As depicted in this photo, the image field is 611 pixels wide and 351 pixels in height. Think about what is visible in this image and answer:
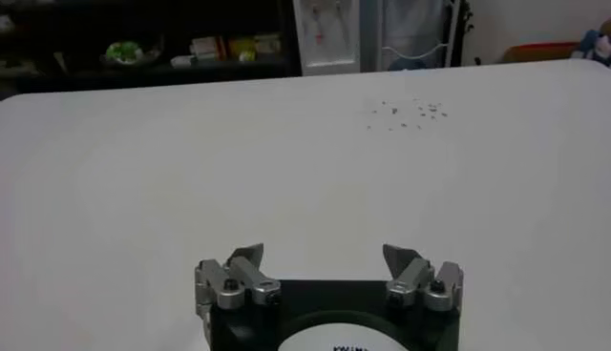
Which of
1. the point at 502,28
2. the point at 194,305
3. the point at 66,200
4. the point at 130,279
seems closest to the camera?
the point at 194,305

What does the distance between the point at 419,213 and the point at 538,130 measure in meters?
0.222

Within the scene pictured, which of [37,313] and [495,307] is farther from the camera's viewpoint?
[37,313]

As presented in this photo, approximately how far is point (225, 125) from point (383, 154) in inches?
10.09

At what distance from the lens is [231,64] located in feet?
5.651

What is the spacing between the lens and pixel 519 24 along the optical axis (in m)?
1.668

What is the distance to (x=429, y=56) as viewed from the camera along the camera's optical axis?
156.2 centimetres

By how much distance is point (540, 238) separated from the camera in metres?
0.278

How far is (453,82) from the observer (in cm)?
52.6

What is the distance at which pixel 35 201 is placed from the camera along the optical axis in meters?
0.410

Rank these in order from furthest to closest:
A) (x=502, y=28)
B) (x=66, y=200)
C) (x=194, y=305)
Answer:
(x=502, y=28), (x=66, y=200), (x=194, y=305)

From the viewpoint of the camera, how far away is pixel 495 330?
22.5cm

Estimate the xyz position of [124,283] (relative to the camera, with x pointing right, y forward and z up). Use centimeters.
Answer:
(-17.2, 29.3, -9.8)

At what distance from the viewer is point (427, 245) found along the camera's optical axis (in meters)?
0.287

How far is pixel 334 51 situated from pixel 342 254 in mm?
1434

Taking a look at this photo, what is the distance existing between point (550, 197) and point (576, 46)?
6.230 ft

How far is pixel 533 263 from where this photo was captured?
261 mm

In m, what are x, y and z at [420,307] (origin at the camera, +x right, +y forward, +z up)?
(0.053, 0.149, -0.061)

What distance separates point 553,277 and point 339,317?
21.4cm

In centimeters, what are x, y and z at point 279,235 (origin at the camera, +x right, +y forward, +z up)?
(-3.0, 31.7, -5.6)

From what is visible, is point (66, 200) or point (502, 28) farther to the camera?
point (502, 28)

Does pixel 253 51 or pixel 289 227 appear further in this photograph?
pixel 253 51

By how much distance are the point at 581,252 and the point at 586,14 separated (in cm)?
200.6
